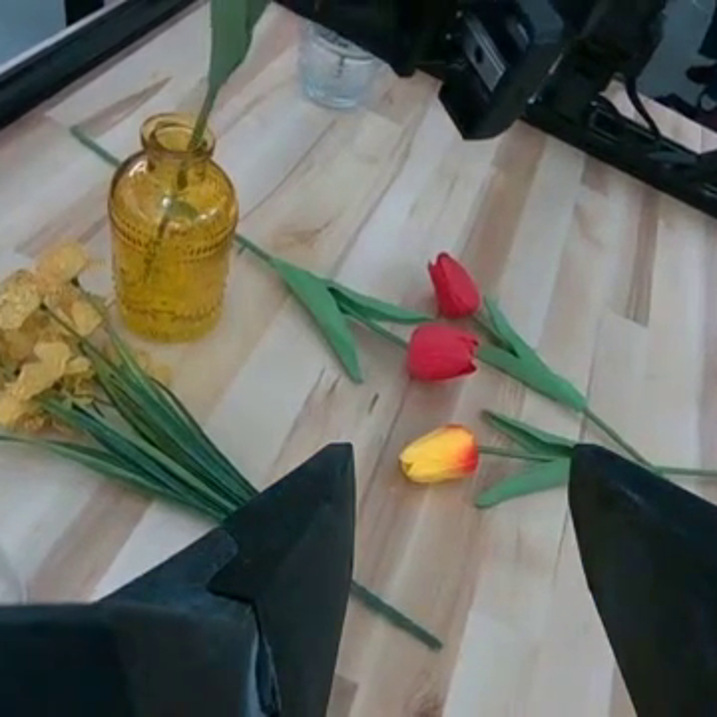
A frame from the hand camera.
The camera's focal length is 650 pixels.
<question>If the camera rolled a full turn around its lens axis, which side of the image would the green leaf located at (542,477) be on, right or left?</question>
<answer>Right</answer>
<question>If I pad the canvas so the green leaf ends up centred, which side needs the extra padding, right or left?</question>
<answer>Right</answer>
